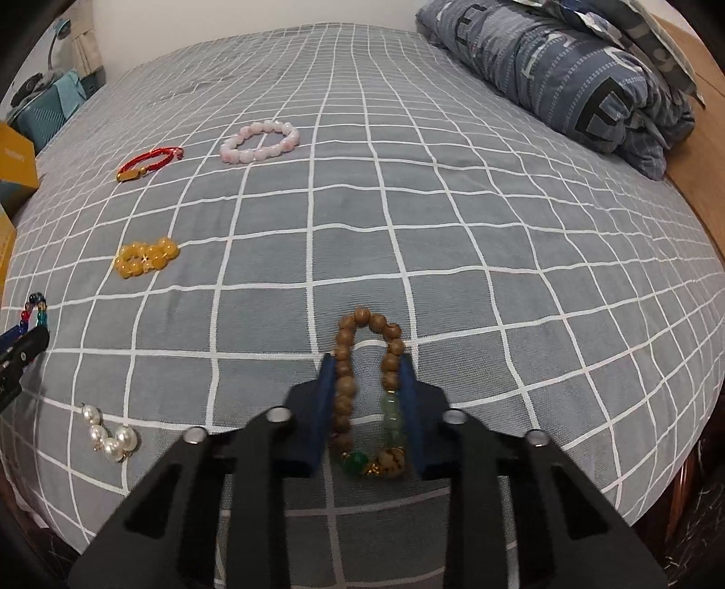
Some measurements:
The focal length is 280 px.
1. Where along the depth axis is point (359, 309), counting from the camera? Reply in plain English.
In this image, the depth of point (359, 309) is roughly 0.128 metres.
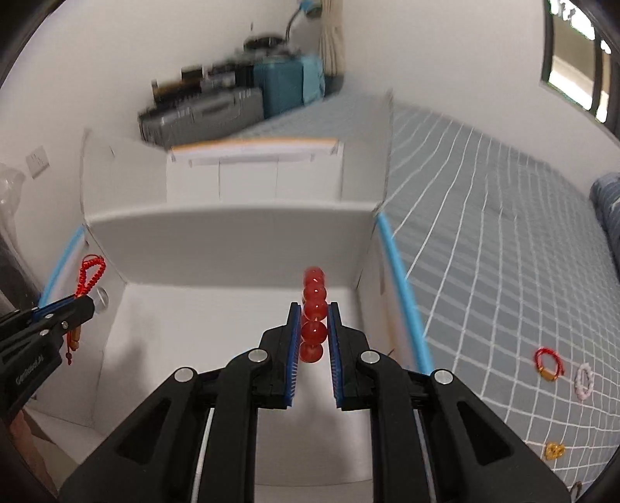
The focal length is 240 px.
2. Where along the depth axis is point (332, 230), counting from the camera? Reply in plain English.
In this image, the depth of point (332, 230) is roughly 0.217 metres.
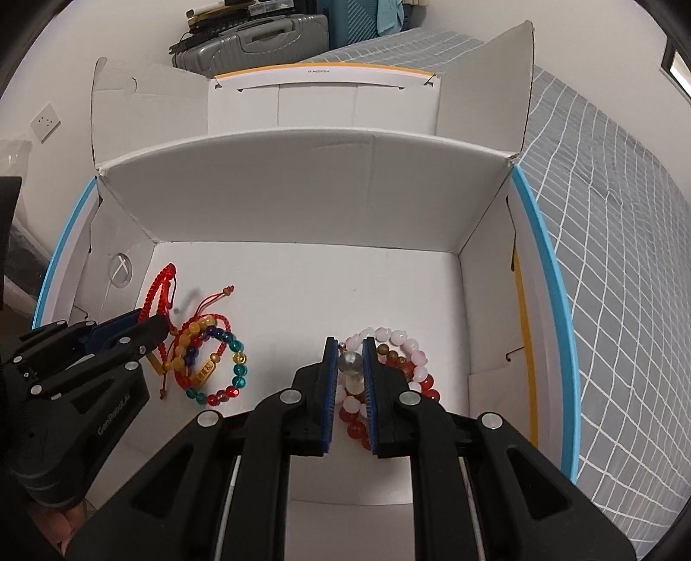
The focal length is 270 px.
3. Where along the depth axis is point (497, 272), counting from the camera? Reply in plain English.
In this image, the depth of point (497, 272) is roughly 0.163 metres.
